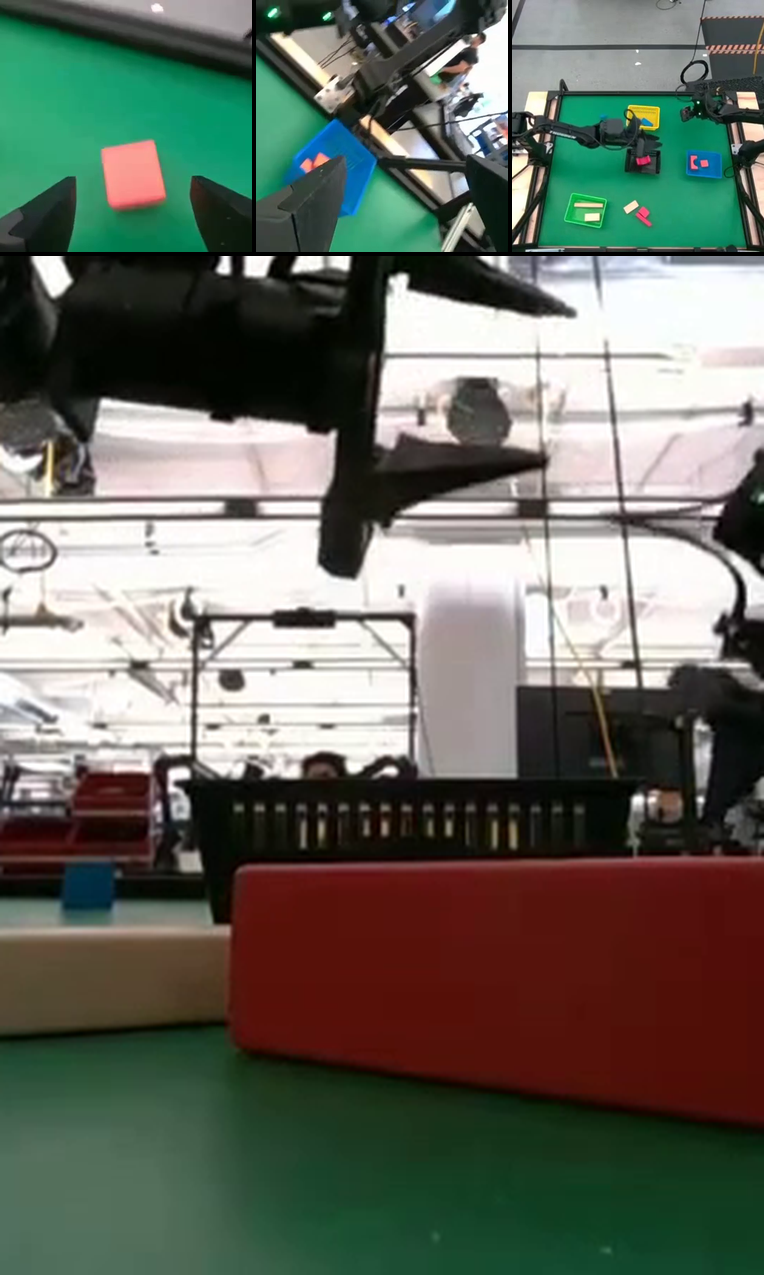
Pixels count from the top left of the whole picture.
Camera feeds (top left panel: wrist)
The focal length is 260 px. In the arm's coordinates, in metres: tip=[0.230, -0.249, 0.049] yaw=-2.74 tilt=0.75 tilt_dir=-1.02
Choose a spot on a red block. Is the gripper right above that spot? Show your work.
Red block: pixel (132, 174)
Going straight down, the gripper lands at: (134, 195)
Gap right in the picture ≈ -0.001 m
Gap up in the picture ≈ 0.010 m
Picture right, in the arm's axes = (cos(yaw), sin(yaw)) = (cos(-2.74), sin(-2.74)) = (-0.920, -0.391)
Picture up, in the arm's axes = (-sin(yaw), cos(yaw)) = (0.391, -0.920)
Move = gap right × picture right + gap up × picture up = -0.001 × (-0.920, -0.391) + 0.010 × (0.391, -0.920) = (0.005, -0.009) m
New position = tip + move = (0.230, -0.249) + (0.005, -0.009) = (0.235, -0.258) m
Length of the move = √(0.005² + (-0.009)²) = 0.010 m
Lined up (within 0.02 m)? 0.010 < 0.02, so yes
